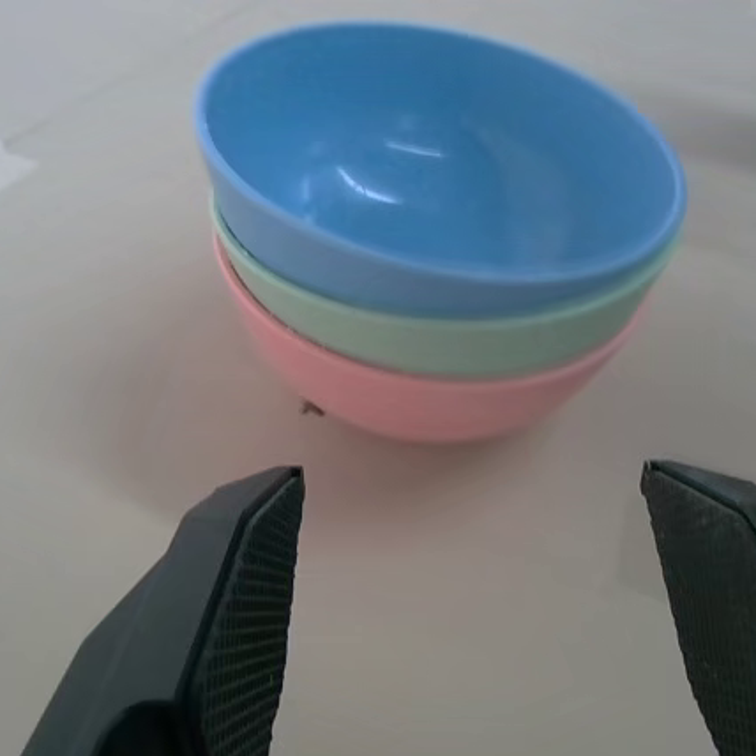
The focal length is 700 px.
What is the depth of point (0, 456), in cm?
21.6
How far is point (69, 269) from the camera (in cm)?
27.5
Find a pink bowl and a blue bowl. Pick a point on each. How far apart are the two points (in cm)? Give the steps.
Pink bowl: at (408, 407), depth: about 19.3 cm
Blue bowl: at (405, 168), depth: about 26.4 cm
Offset across the image: about 9.3 cm
Depth offset = 26.4 - 19.3 = 7.1 cm
Distance = sqrt(offset across the image^2 + depth offset^2) = sqrt(9.3^2 + 7.1^2) = 11.7 cm
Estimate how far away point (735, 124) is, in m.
0.41
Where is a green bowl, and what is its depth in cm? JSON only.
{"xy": [476, 348], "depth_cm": 17.3}
